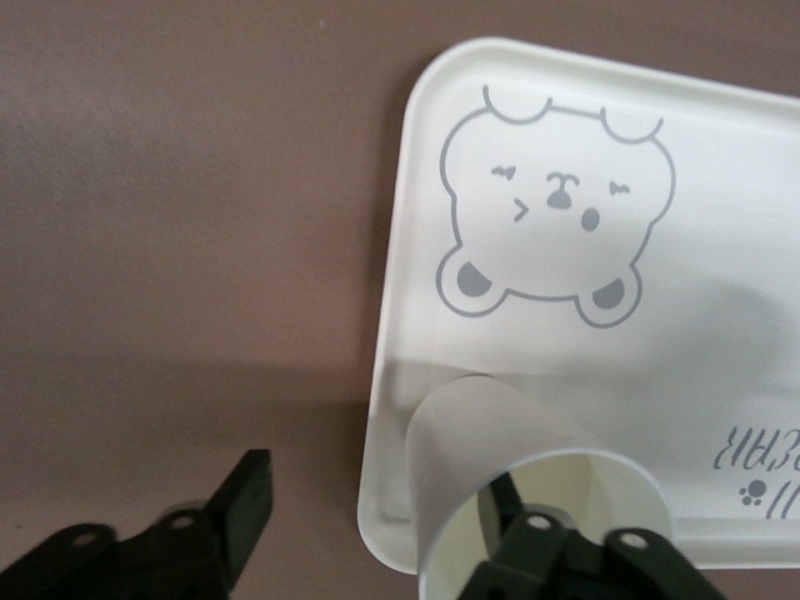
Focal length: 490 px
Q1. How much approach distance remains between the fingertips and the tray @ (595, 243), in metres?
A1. 0.049 m

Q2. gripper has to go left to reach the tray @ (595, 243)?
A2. No

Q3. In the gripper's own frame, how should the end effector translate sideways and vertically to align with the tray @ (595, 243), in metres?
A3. Right by 0.092 m / up by 0.085 m

